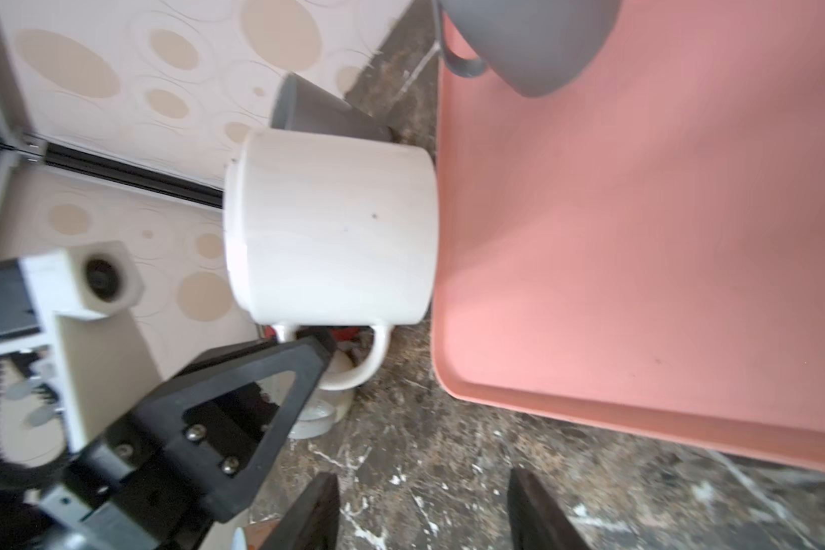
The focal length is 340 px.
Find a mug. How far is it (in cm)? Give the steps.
Position in the image: (329, 201)
Opposite edges: (225, 251), (434, 273)
Span in pixels = √((434 - 225)² + (273 - 251)²) = 210 px
Real span ≈ 8.5 cm
Depth = focal length × real span / span in pixels = 340 × 8.5 / 210 = 13.8 cm
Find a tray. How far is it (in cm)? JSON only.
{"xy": [670, 287], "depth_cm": 16.5}
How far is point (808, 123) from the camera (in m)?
0.135
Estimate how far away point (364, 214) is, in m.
0.140
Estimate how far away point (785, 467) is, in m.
0.132
